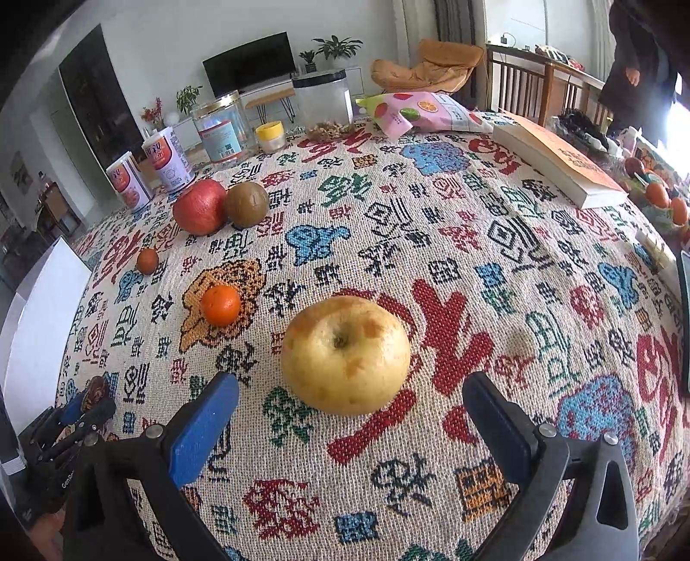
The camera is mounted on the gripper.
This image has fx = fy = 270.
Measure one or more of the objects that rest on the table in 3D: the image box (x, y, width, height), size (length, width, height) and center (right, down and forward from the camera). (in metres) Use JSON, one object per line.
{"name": "yellow apple", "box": [281, 296, 130, 120], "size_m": [0.057, 0.054, 0.051], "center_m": [0.003, 0.045, 0.134]}
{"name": "small orange tangerine", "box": [201, 285, 40, 42], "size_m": [0.031, 0.026, 0.024], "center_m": [-0.096, 0.021, 0.191]}

